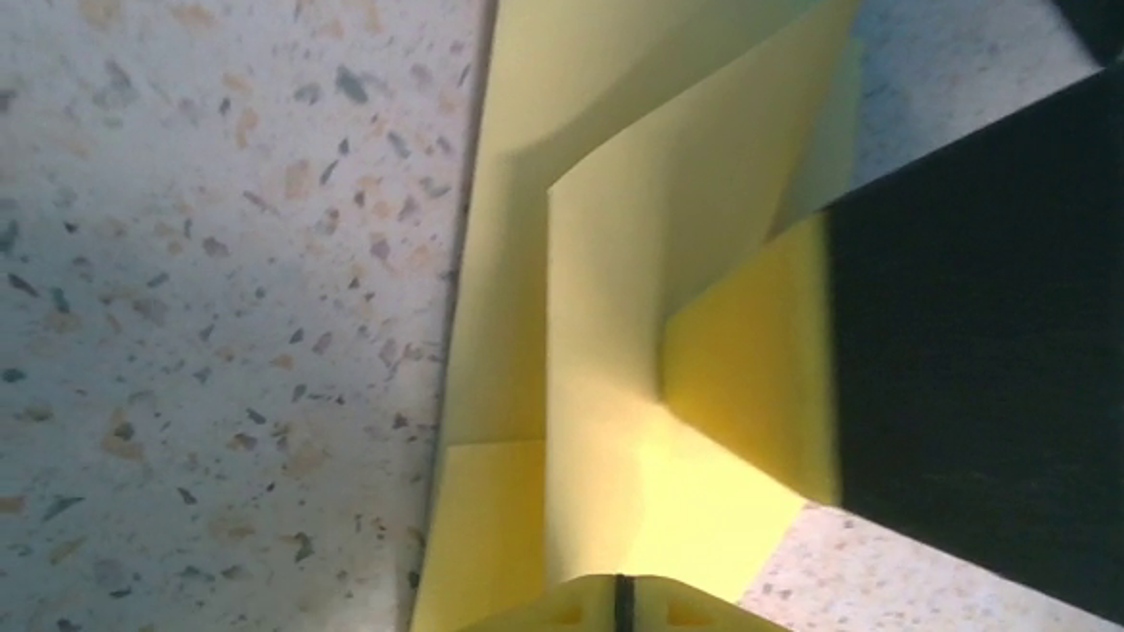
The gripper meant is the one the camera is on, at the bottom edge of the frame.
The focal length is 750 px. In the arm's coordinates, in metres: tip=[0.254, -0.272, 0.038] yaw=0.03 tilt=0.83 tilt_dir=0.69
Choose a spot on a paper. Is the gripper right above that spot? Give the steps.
Paper: at (650, 56)
Spot straight below the gripper: (504, 564)
Gap right in the image ~ 0.029 m
Gap up in the image ~ 0.085 m
Image right, in the arm's axes = (cos(yaw), sin(yaw)) = (cos(0.03), sin(0.03)) = (1.000, 0.030)
Image up, in the arm's axes = (-sin(yaw), cos(yaw)) = (-0.030, 1.000)
Move = gap right * image right + gap up * image up = 0.029 * (1.000, 0.030) + 0.085 * (-0.030, 1.000) = (0.026, 0.086) m
Goal = tip + move = (0.254, -0.272) + (0.026, 0.086) = (0.280, -0.186) m
Distance to move = sqrt(0.026**2 + 0.086**2) = 0.090 m
Lined up (within 0.02 m)? 0.090 >= 0.02, so no
